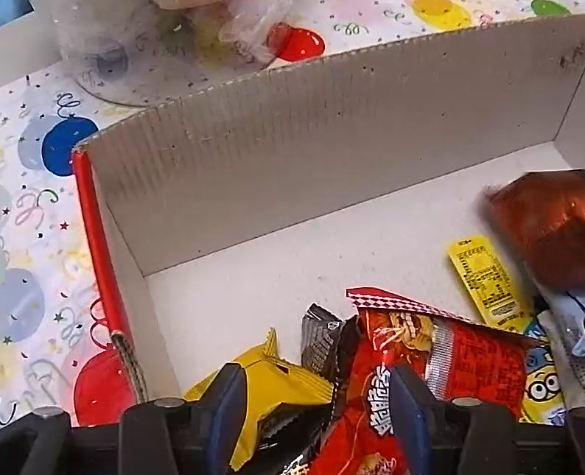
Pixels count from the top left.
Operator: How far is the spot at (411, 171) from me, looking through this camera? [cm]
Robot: The estimated depth of the spot at (411, 171) from the camera is 31.0 cm.
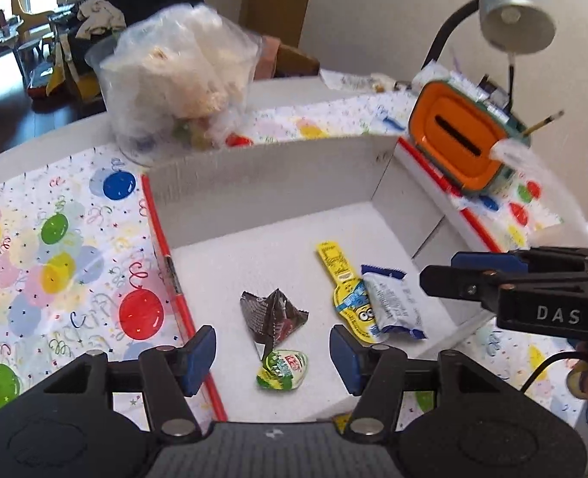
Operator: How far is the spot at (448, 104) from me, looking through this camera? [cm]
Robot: The estimated depth of the spot at (448, 104) from the camera is 45.1 cm.
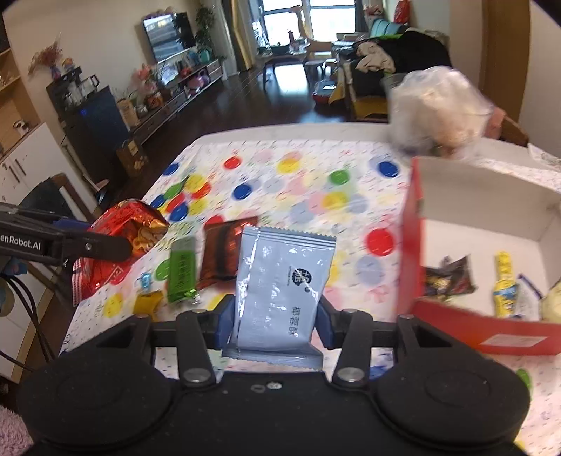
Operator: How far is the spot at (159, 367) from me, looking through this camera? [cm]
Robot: The estimated depth of the spot at (159, 367) from the camera is 28.3 cm.
